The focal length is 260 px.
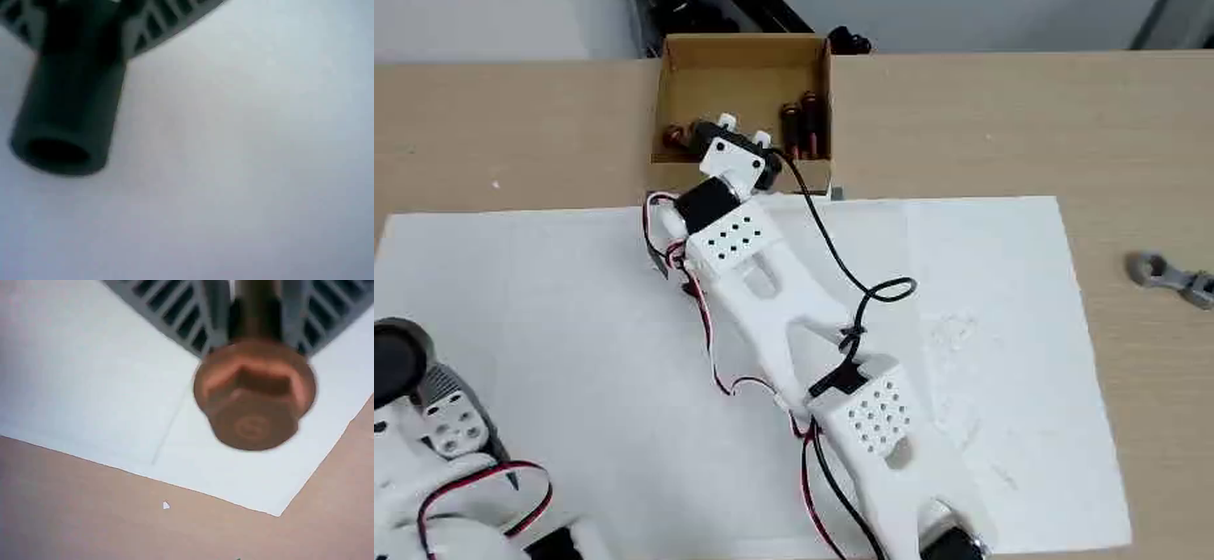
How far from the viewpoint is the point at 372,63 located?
119 mm
